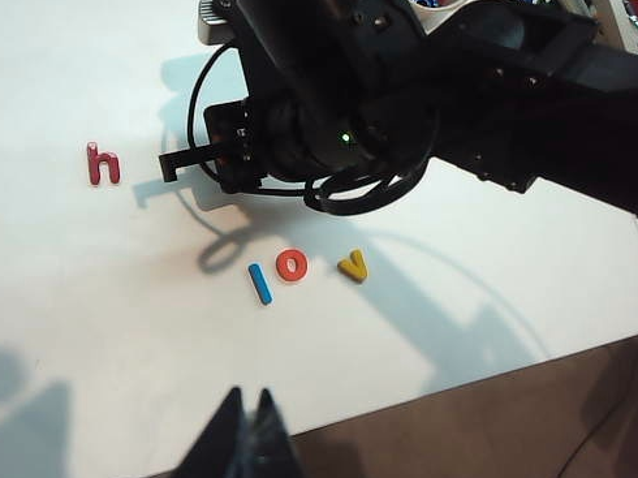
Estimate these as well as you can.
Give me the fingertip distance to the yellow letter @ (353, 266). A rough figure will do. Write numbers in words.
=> thirty-eight centimetres
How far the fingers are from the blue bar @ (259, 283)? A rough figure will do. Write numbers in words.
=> thirty-five centimetres
